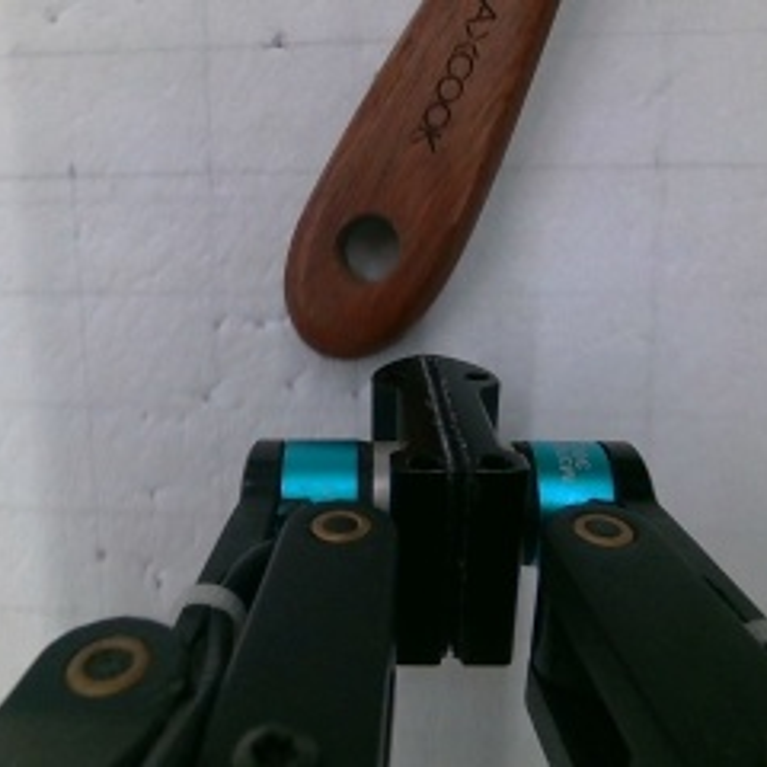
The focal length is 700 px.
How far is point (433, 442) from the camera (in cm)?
7.8
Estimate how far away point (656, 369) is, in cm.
11.1
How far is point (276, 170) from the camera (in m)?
0.112
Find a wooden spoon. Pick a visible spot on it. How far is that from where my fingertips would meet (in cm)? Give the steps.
Where the fingertips would meet: at (420, 429), depth ≈ 11.4 cm
Wooden spoon: at (401, 193), depth ≈ 9.8 cm
Ahead = object depth - fingertip depth = 9.8 - 11.4 = -1.6 cm
Right of the fingertips ≈ -0.4 cm
Down from the fingertips ≈ -3.4 cm
Distance = √(ahead² + right² + down²) = √((-1.6)² + (-0.4)² + (-3.4)²) = 3.8 cm
